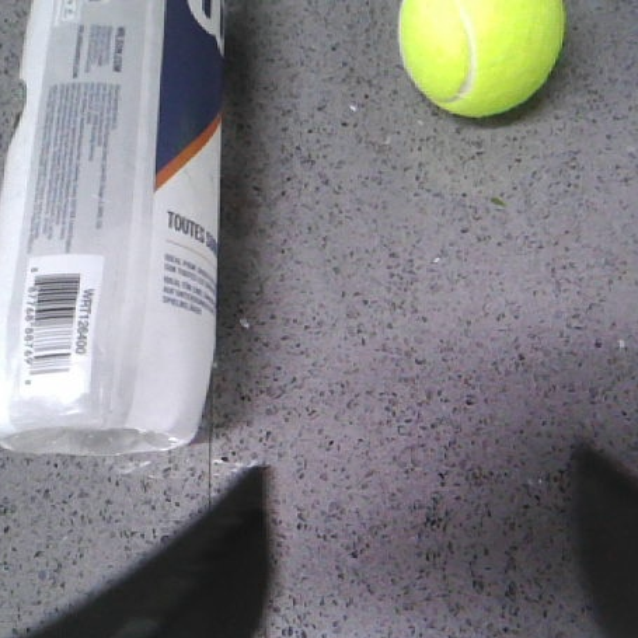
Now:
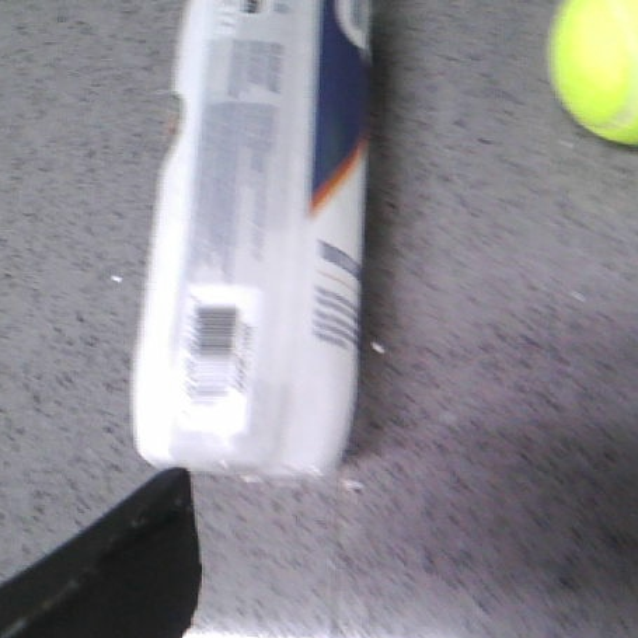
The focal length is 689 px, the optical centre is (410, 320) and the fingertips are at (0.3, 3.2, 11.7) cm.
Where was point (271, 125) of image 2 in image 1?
[113, 102]
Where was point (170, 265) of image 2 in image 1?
[11, 240]
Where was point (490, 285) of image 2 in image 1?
[353, 256]
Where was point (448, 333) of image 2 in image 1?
[314, 303]
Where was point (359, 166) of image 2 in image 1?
[214, 145]
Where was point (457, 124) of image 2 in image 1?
[318, 109]
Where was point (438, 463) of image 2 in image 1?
[308, 426]
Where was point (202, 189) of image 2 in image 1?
[43, 166]
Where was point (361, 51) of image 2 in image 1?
[216, 40]
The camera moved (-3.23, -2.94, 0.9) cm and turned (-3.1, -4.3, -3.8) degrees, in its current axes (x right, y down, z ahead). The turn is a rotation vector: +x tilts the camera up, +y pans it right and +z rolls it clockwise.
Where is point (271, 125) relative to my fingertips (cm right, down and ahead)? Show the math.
Match in image 1: (113, 102)
Lens distortion: small
With the camera's turn undone = (113, 102) rotated by (3.1, 4.3, 3.8) degrees = (183, 50)
Parallax in x = 183 - 271 = -88 px
Pixels from centre = 183 - 410 = -227 px
Depth = (focal length * move right - pixels from centre * move ahead) / parallax = (689 * (-3.23) - (-227) * 0.9) / (-88) = (-2225.47 - (-204.3)) / (-88) = -2021.17 / (-88) = 23.0 cm
Right of the camera = (x - centre x) * depth / focal length = (271 - 410) * 23.0 / 689 = -4.6 cm
Down from the camera = (y - centre y) * depth / focal length = (125 - 320) * 23.0 / 689 = -6.5 cm
From the fingertips = (right, down, depth) - fingertips = (-4.6, -6.5, 23.0) - (0.3, 3.2, 11.7) = (-4.9, -9.7, 11.3) cm
Between the fingers? no
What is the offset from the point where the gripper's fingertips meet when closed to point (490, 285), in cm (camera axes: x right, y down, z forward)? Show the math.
Match in image 1: (353, 256)
Lens distortion: small
With the camera's turn undone = (353, 256) rotated by (3.1, 4.3, 3.8) degrees = (410, 217)
Parallax in x = 410 - 490 = -80 px
Pixels from centre = 410 - 410 = 0 px
Depth = (focal length * move right - pixels from centre * move ahead) / parallax = (689 * (-3.23) - 0 * 0.9) / (-80) = (-2225.47 - 0) / (-80) = -2225.47 / (-80) = 27.8 cm
Right of the camera = (x - centre x) * depth / focal length = (490 - 410) * 27.8 / 689 = 3.2 cm
Down from the camera = (y - centre y) * depth / focal length = (285 - 320) * 27.8 / 689 = -1.4 cm
From the fingertips = (right, down, depth) - fingertips = (3.2, -1.4, 27.8) - (0.3, 3.2, 11.7) = (2.9, -4.6, 16.1) cm
Between the fingers? no
